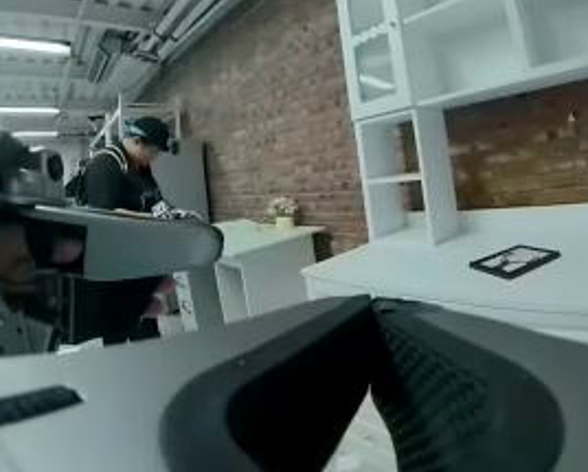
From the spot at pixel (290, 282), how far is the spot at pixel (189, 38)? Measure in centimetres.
~281 centimetres
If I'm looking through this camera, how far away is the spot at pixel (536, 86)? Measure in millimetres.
Around 830 millimetres.
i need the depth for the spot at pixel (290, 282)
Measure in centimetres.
I'd estimate 184 centimetres.
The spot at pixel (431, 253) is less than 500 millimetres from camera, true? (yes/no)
no
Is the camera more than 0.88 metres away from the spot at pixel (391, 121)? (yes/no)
yes
